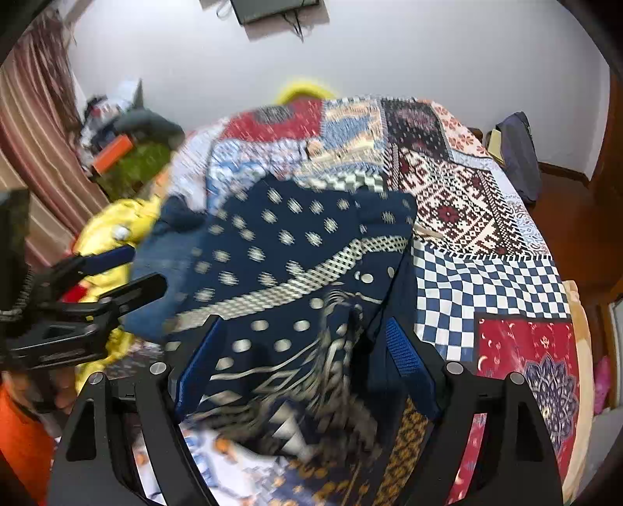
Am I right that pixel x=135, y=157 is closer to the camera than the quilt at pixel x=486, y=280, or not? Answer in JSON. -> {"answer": false}
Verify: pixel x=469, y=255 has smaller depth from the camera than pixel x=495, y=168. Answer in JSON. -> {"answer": true}
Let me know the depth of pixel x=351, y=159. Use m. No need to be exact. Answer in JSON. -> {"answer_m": 0.36}
